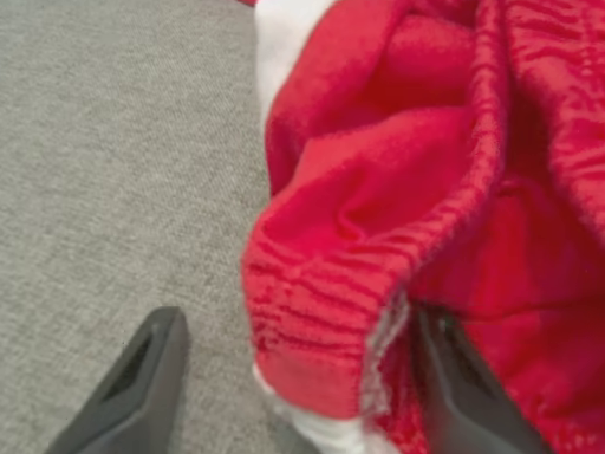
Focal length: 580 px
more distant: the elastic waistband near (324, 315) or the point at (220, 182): point at (220, 182)
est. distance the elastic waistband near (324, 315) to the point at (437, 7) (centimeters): 7.7
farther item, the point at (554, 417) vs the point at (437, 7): point at (437, 7)
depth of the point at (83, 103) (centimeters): 16.4
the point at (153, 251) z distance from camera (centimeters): 11.8
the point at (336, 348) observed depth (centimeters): 7.0
